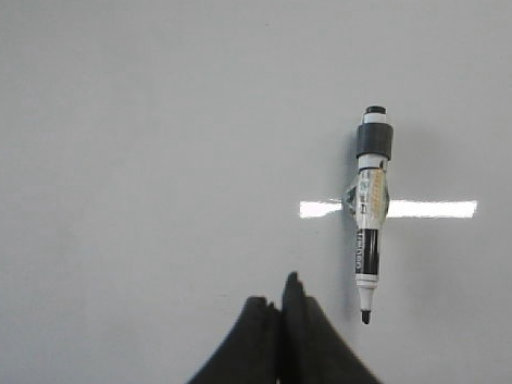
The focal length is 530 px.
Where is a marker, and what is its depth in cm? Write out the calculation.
Position in the image: (367, 193)
Edge pixels: (360, 314), (372, 107)
Size in the image = sqrt((372 - 360)^2 + (314 - 107)^2) = 207 px
True size ≈ 13.7 cm
Depth = focal length * true size / size in the image = 530 * 13.7 / 207 = 35.1 cm
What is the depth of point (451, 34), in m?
0.379
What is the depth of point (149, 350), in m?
0.349
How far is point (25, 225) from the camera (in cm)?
35.3
